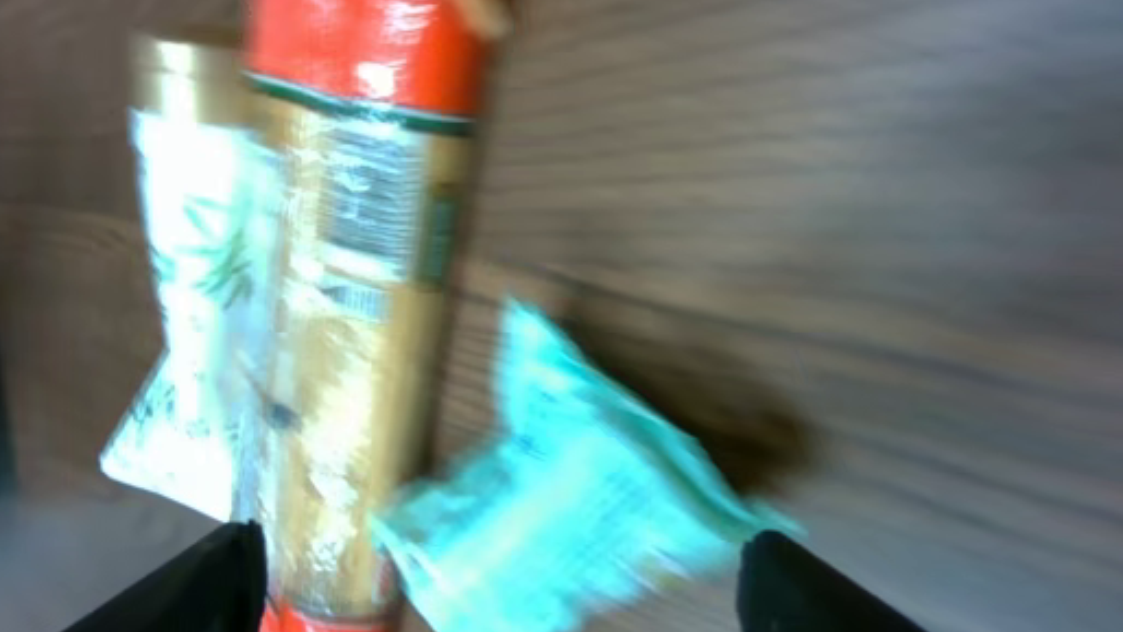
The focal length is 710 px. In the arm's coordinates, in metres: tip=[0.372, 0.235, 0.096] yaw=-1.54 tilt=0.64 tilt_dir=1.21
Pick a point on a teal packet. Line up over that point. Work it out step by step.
Teal packet: at (586, 512)
Spot straight below the gripper: (746, 373)
Offset right in the picture: about -0.027 m
Offset up in the picture: about -0.033 m
Picture right, in the arm's axes = (cos(yaw), sin(yaw)) = (cos(-1.54), sin(-1.54)) = (0.031, -1.000)
Picture up, in the arm's axes = (-sin(yaw), cos(yaw)) = (1.000, 0.031)
Move = offset right * picture right + offset up * picture up = -0.027 * (0.031, -1.000) + (-0.033) * (1.000, 0.031) = (-0.034, 0.026) m
Target = tip + move = (0.372, 0.235) + (-0.034, 0.026) = (0.338, 0.261) m
Distance to move = sqrt((-0.034)^2 + 0.026^2) = 0.043 m
Already lined up (within 0.02 m)? 0.043 >= 0.02, so no
